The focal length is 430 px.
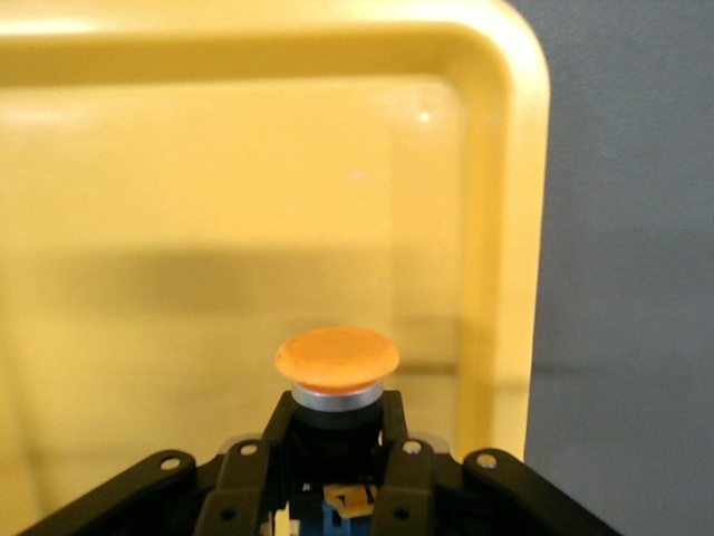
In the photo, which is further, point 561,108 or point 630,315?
point 630,315

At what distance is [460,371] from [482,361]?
0.062ft

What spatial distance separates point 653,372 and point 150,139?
0.823 ft

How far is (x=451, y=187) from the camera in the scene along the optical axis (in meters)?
0.18

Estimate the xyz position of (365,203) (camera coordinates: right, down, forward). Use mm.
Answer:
(2, -28, 184)

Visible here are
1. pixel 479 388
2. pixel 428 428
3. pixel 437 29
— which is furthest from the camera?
pixel 428 428

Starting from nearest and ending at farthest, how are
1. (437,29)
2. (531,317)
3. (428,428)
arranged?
1. (437,29)
2. (531,317)
3. (428,428)

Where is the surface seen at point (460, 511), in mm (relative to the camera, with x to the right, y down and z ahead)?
(24, 59, 105)

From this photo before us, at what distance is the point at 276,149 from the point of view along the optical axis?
17.9 cm

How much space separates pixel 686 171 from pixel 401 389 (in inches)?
6.14

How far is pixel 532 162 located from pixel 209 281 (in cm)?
14.2

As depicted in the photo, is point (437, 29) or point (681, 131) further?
point (681, 131)

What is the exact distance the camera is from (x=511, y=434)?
18.3 cm

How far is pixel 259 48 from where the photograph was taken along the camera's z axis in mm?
154

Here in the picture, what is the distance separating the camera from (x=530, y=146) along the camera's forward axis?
0.15 m

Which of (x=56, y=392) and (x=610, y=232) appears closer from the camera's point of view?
(x=610, y=232)

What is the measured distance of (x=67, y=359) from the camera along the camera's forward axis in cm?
20.4

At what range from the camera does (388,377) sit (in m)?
0.20

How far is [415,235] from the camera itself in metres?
0.19

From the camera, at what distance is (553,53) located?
0.17 m

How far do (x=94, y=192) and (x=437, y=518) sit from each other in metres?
0.18

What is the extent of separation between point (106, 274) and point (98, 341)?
3.4 centimetres

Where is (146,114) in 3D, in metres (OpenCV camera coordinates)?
(-0.088, -0.064, 0.177)
